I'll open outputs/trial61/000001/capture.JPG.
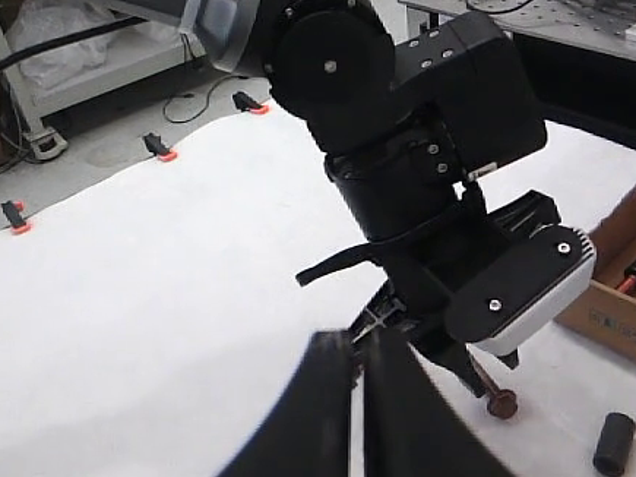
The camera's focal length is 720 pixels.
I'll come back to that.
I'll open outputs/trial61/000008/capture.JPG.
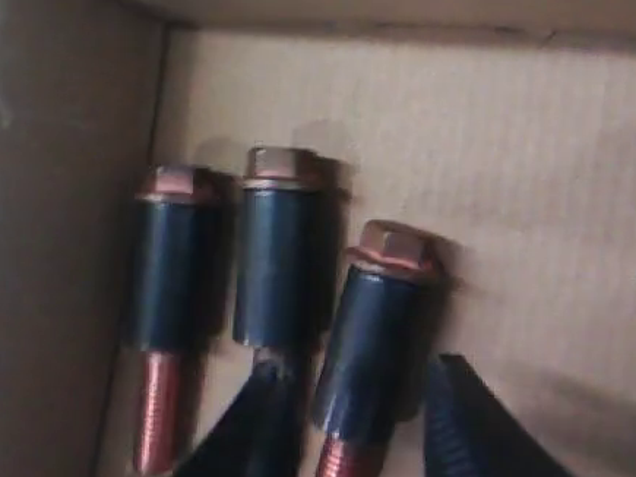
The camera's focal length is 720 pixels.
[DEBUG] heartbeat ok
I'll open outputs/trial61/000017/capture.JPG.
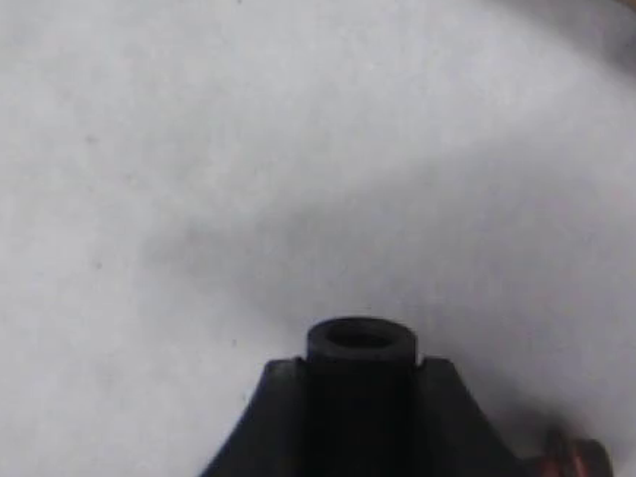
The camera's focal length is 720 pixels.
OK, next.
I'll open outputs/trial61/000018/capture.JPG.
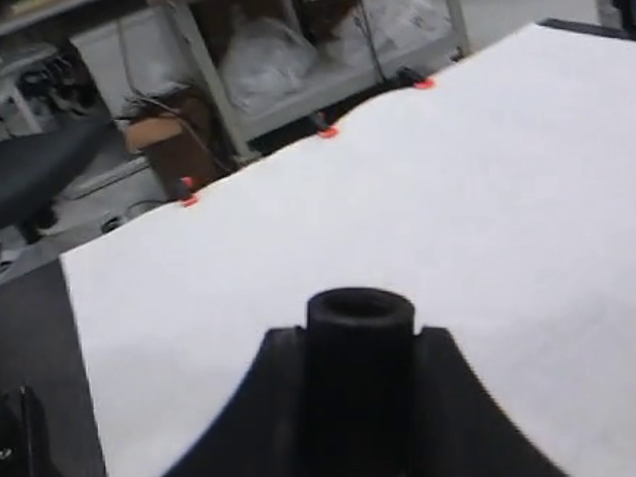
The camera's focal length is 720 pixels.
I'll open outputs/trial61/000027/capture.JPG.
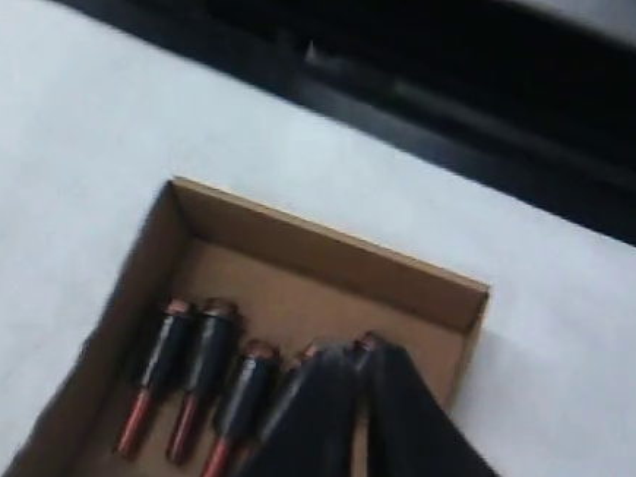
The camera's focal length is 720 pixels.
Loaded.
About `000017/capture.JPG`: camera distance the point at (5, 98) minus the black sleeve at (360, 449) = 0.8 in
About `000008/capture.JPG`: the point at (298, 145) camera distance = 6.7 in
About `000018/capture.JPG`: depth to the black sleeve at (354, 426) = 4.1 in
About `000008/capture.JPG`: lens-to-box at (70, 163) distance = 6.4 in
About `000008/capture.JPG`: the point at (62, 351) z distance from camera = 6.7 in
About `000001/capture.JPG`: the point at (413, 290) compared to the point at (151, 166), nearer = the point at (413, 290)
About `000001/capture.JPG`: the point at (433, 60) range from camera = 13.4 in
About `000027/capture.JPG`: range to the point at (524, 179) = 14.7 in
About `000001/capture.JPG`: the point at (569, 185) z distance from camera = 25.5 in
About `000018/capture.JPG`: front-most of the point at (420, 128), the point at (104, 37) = the point at (420, 128)
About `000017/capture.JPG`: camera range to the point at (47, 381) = 5.7 in
